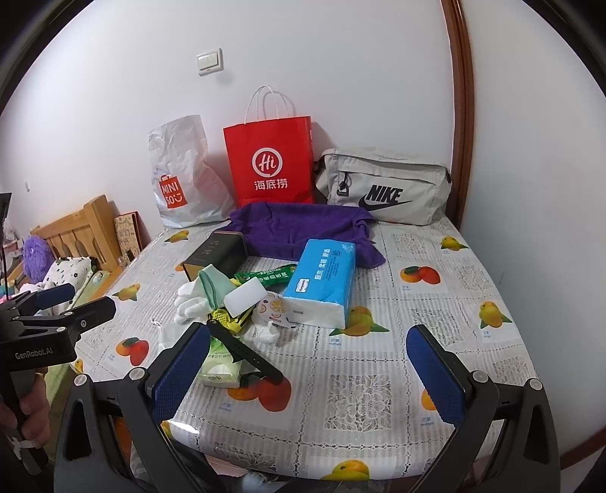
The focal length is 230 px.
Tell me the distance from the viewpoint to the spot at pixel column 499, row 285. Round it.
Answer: Somewhere near 0.49 m.
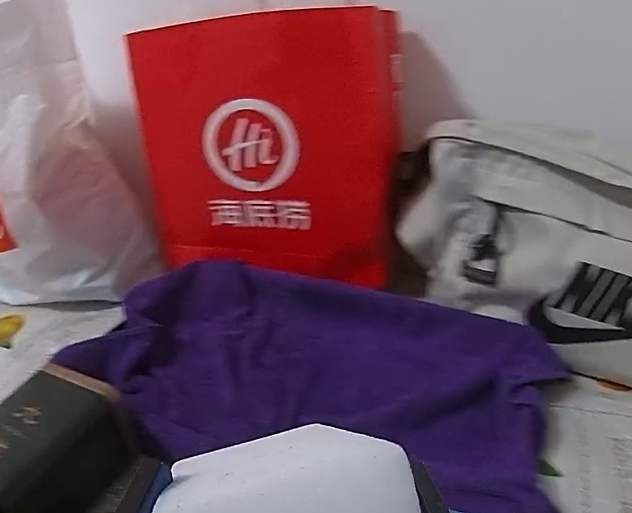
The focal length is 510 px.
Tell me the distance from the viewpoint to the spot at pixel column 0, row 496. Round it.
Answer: Somewhere near 0.21 m.
